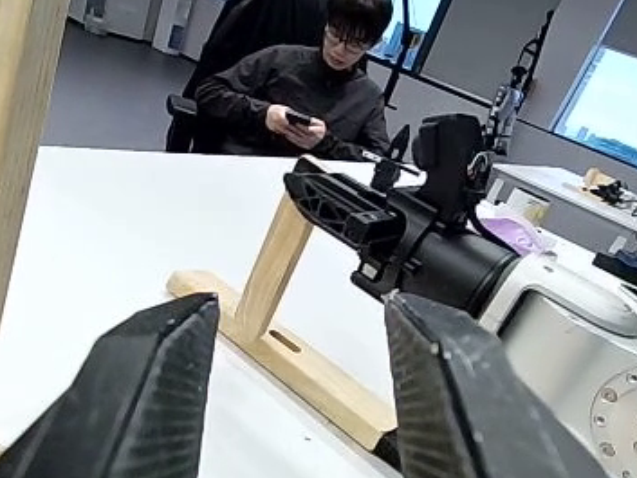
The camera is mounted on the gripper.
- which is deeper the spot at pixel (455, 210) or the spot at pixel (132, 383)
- the spot at pixel (455, 210)
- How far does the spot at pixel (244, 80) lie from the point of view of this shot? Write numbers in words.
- sixty-six inches
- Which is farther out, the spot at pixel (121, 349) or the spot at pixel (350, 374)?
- the spot at pixel (350, 374)
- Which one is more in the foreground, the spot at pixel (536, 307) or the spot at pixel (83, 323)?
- the spot at pixel (536, 307)
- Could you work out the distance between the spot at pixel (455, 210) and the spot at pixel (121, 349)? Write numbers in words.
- nine inches
